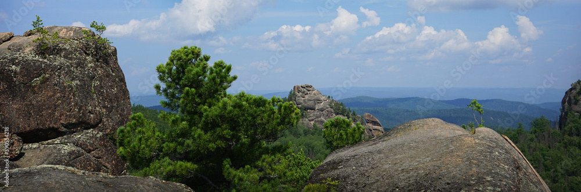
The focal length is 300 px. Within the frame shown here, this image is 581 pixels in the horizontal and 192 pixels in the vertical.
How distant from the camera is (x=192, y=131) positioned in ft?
53.1

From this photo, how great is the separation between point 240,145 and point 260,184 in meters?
2.41

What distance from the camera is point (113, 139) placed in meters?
17.4

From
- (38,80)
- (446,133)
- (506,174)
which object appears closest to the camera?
(506,174)

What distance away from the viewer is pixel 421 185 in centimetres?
680

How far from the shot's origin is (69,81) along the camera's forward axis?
15.7m

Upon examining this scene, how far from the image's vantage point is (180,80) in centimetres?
1802

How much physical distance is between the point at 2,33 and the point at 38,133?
662 cm

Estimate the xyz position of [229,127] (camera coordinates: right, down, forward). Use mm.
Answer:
(-3206, 1671, 15852)

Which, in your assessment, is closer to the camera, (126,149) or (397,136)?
(397,136)

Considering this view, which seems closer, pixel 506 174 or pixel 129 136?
pixel 506 174

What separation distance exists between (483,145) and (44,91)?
730 inches

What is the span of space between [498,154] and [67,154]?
1761 cm

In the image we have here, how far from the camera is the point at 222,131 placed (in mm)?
15375

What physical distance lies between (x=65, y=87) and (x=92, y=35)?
4.63 m

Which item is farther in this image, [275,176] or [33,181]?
[275,176]

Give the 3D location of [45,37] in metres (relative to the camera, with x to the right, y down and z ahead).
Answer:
(-13.00, -3.08, 16.05)

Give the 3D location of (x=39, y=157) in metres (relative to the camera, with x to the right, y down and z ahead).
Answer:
(-11.64, 2.86, 14.07)

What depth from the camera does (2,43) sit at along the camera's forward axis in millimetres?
16016

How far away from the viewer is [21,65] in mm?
14805

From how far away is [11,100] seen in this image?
1431 cm

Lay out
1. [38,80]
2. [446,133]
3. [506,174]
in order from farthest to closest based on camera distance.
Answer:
[38,80] > [446,133] > [506,174]

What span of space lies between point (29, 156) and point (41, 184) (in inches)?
372
